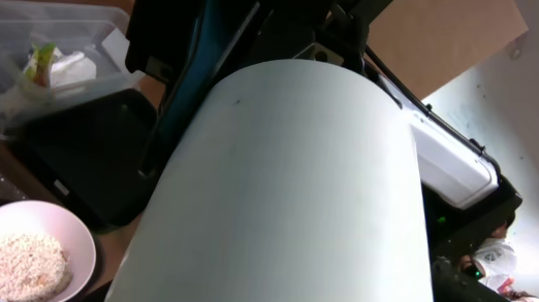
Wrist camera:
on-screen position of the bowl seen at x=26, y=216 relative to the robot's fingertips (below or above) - Above.
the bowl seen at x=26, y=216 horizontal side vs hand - Left.
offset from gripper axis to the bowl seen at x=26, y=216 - 29.6 cm left / 14.8 cm down.
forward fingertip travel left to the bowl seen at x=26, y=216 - 23.6 cm.
